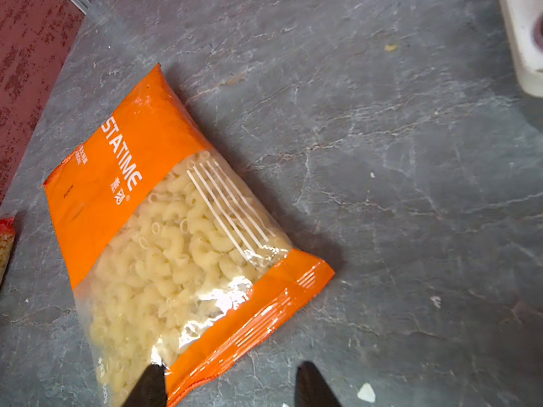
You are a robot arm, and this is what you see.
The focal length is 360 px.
Operator: From this vantage point, how far off is the wide red short-pasta bag at (x=189, y=275) in centimetres?
Robot: 24.1
Operator: Does aligning the hand with the wide red short-pasta bag at (x=189, y=275) involve moving right? (yes/no)
Robot: no
